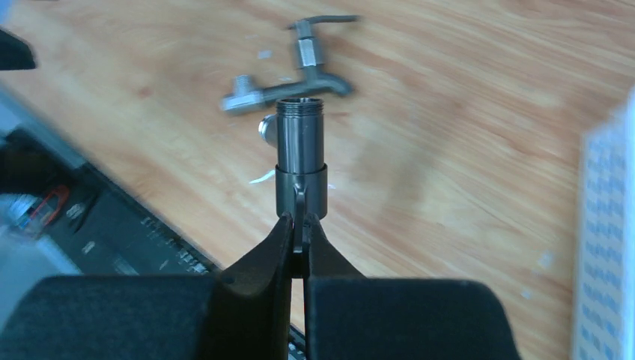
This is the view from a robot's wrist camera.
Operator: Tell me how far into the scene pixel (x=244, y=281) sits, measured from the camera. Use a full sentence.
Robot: Looking through the camera, pixel (x=244, y=281) is about 7.3cm away.
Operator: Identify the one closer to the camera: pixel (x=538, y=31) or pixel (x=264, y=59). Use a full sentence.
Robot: Checking pixel (x=538, y=31) against pixel (x=264, y=59), the one with less depth is pixel (x=538, y=31).
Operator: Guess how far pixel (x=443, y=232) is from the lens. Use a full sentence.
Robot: Pixel (x=443, y=232) appears at a camera distance of 28.3cm.
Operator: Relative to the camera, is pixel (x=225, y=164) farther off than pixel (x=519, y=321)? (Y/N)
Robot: Y
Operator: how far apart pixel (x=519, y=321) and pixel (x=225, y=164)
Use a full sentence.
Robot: As the crow flies, pixel (x=519, y=321) to pixel (x=225, y=164) is 31.5cm.
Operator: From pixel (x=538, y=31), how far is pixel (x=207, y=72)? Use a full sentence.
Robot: The Euclidean distance from pixel (x=538, y=31) to pixel (x=207, y=72) measures 33.7cm.
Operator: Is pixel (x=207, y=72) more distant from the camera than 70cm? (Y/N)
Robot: N
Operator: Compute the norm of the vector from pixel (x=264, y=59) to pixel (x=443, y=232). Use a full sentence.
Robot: Measured point to point, pixel (x=264, y=59) and pixel (x=443, y=232) are 25.7cm apart.
